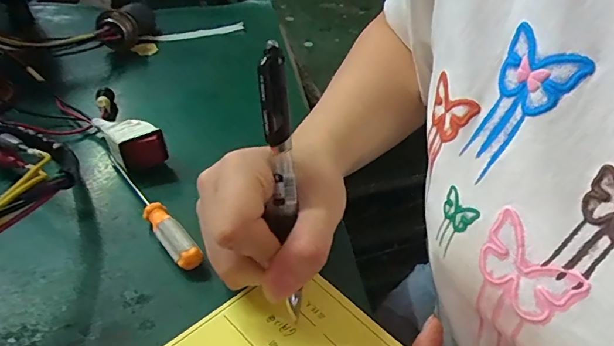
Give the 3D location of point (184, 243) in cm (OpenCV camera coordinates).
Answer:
(-7.2, 4.1, 25.4)

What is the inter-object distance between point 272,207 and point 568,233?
13.1 centimetres

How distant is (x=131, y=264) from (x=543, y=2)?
0.249 metres

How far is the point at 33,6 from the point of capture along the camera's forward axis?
1.636ft

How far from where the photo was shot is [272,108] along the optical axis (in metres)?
0.221

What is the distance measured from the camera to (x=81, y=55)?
41.9 cm

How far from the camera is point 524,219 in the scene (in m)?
0.184

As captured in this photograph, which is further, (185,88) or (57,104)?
(185,88)

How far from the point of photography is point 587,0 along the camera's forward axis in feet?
0.556

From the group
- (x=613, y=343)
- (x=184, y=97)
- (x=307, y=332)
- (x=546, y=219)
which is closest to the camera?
(x=613, y=343)

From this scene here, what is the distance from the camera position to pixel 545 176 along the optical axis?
0.179m

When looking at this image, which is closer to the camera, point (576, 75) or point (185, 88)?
point (576, 75)

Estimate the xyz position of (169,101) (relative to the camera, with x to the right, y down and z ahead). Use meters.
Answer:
(-0.127, -0.066, 0.402)

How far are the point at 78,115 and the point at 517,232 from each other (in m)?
0.329

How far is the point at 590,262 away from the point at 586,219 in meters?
0.016

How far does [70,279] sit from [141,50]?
28.8 cm

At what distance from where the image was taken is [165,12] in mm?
535

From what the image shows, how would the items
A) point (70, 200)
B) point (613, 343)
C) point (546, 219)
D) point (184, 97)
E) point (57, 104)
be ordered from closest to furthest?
1. point (613, 343)
2. point (546, 219)
3. point (70, 200)
4. point (57, 104)
5. point (184, 97)

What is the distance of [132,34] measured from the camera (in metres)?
0.453

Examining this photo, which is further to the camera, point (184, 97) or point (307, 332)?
point (184, 97)

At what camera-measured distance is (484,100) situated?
0.671 ft

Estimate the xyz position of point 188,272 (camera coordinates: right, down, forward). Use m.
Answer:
(-0.069, 0.058, 0.254)
